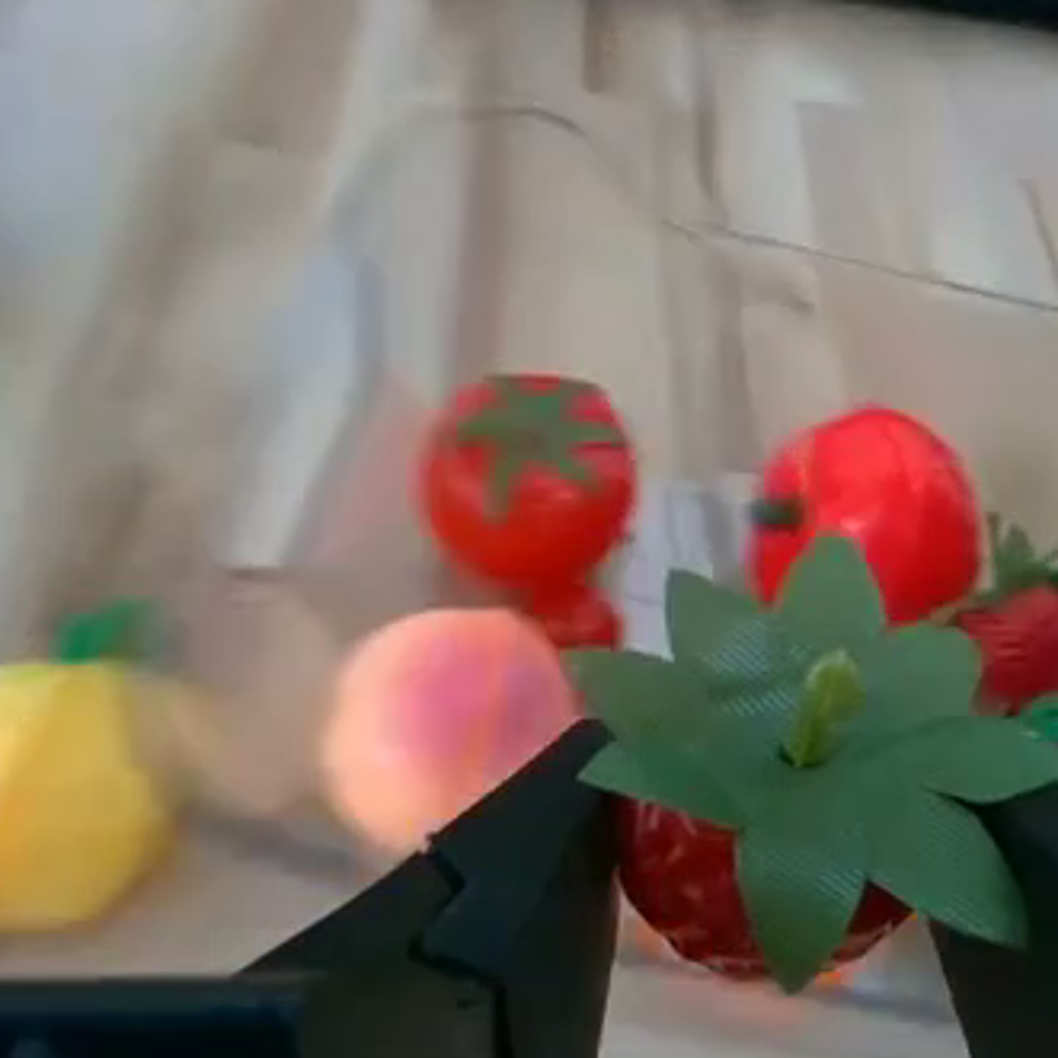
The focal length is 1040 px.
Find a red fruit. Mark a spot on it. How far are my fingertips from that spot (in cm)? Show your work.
Where the fingertips would meet: pixel (766, 766), depth ≈ 11.0 cm
Red fruit: pixel (864, 481), depth ≈ 24.9 cm
Ahead = object depth - fingertip depth = 24.9 - 11.0 = 13.9 cm
Right of the fingertips ≈ 3.6 cm
Down from the fingertips ≈ -4.4 cm
Total distance = sqrt(ahead^2 + right^2 + down^2) = sqrt(13.9^2 + 3.6^2 + (-4.4)^2) = 15.0 cm
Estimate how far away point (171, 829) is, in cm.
22.9
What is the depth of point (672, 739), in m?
0.09
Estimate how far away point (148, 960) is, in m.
0.22
